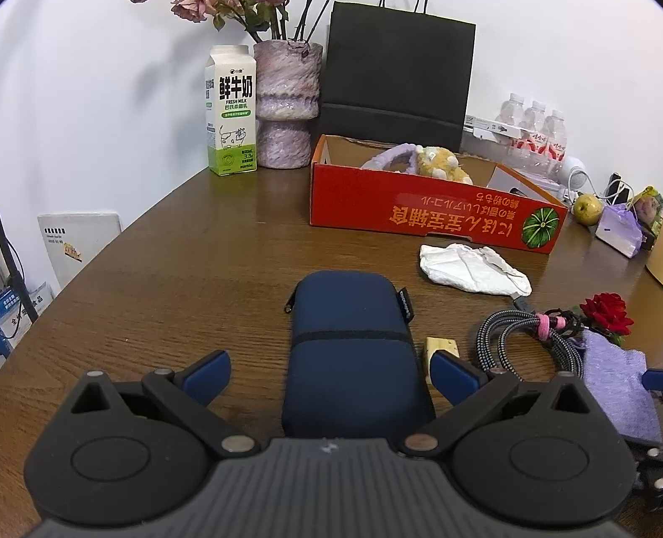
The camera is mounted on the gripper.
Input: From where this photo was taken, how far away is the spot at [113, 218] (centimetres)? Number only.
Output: 71.8
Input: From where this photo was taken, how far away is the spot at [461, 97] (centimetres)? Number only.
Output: 45.2
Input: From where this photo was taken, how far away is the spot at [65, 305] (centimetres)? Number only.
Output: 19.6
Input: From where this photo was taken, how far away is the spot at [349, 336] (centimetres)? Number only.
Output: 16.7
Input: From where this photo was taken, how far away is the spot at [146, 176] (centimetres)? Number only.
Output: 66.5
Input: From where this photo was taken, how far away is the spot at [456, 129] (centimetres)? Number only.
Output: 48.4
